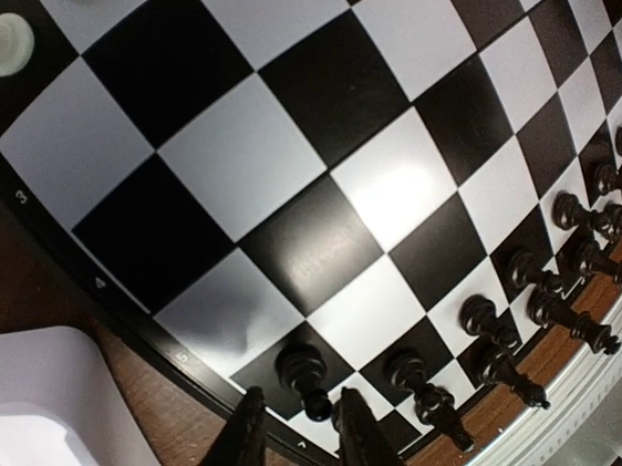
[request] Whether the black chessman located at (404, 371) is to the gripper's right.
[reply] yes
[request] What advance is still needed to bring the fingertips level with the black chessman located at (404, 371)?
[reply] 2.4cm
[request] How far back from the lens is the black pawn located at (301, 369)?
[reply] 10.6cm
